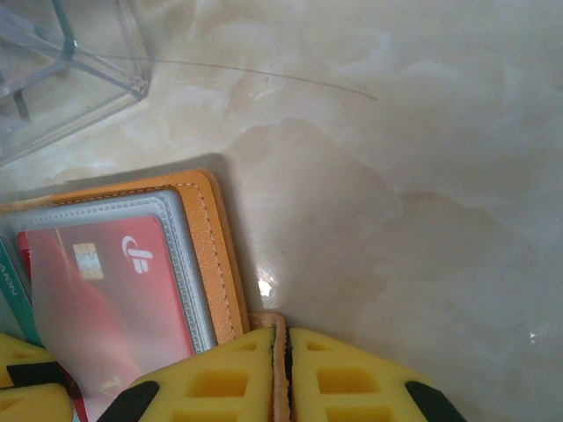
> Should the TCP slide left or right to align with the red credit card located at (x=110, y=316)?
left
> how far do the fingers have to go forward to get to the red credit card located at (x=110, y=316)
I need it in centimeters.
1 cm
